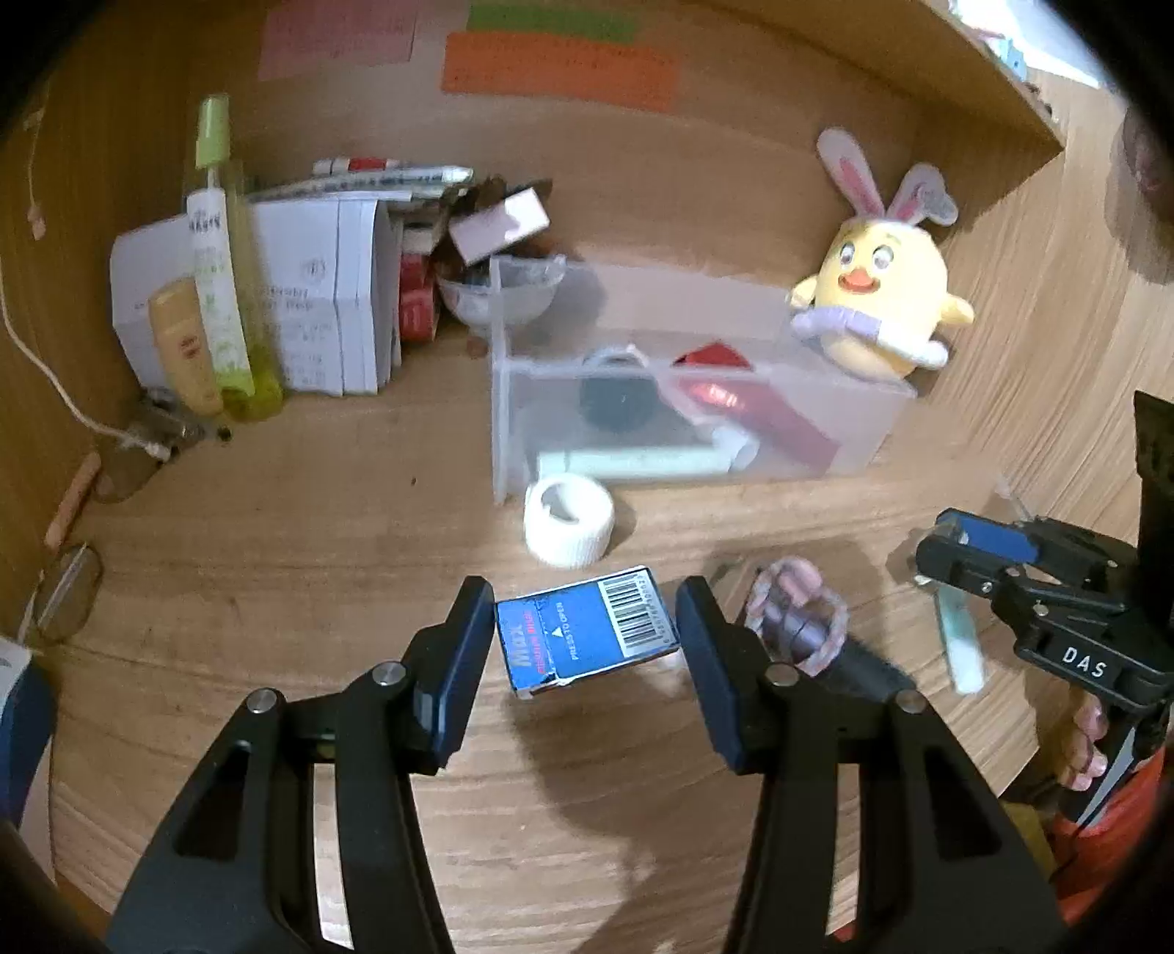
[request] With one ping from a sonar on the camera, would it pick up the echo off the barcode at column 633, row 604 before the one off the white tape roll at column 552, row 525?
[reply] Yes.
[request] Suppose the barcode at column 633, row 604 gets the label 'larger item' and the white tape roll at column 552, row 525 gets 'smaller item'. Is that labeling mistaken?
[reply] Yes.
